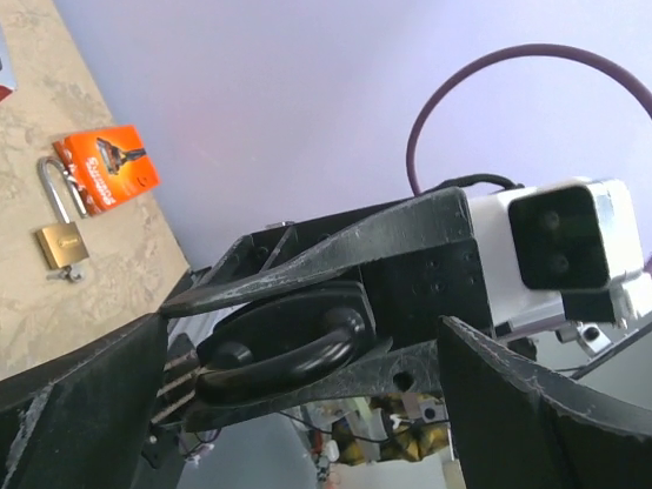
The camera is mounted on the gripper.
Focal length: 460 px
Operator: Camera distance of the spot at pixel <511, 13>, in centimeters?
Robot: It's 67.6 cm away.
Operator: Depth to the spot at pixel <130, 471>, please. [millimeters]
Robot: Around 118 mm.
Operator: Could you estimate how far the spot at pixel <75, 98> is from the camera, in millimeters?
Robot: I'd say 631 mm.
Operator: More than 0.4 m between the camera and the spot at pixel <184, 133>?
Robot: Yes.
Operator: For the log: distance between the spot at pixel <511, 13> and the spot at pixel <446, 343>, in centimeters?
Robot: Approximately 70.1 cm.
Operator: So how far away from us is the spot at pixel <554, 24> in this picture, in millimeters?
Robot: Depth: 677 mm.
